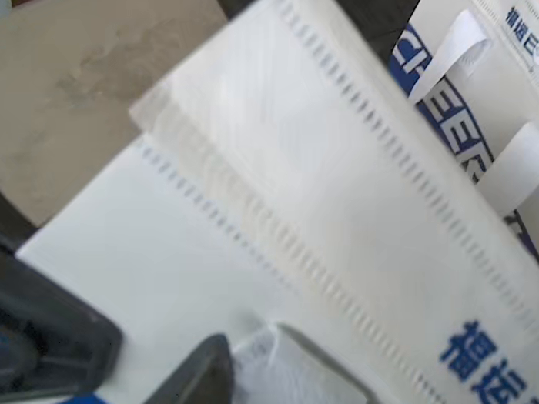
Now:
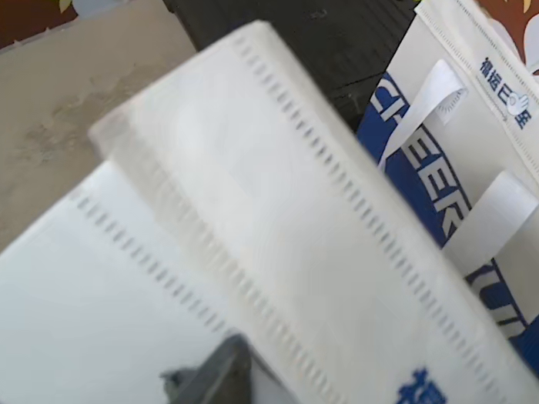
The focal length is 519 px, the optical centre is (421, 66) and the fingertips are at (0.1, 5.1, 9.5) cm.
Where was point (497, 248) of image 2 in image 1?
[520, 200]
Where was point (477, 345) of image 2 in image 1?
[530, 300]
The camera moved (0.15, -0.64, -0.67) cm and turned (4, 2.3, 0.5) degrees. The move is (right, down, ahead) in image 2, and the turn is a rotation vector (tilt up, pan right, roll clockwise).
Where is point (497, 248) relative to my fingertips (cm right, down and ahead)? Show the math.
Match in image 1: (520, 200)
Lens distortion: small, but non-square pixels can throw off triangulation
Depth ≈ 28.4 cm
Right of the camera ≈ 4.1 cm
Down from the camera ≈ 9.3 cm
Offset = (right, down, depth) - fingertips = (4.1, 9.3, 28.4) - (0.1, 5.1, 9.5) = (4.0, 4.2, 18.9) cm
Would the fingertips close on that exact spot? no
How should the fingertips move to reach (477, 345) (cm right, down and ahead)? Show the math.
Match in image 1: (530, 300)
Lens distortion: small, but non-square pixels can throw off triangulation
Depth ≈ 9.5 cm
Right of the camera ≈ 1.0 cm
Down from the camera ≈ 4.7 cm
Offset = (right, down, depth) - fingertips = (1.0, 4.7, 9.5) - (0.1, 5.1, 9.5) = (0.9, -0.4, 0.0) cm
Would the fingertips close on that exact spot? yes
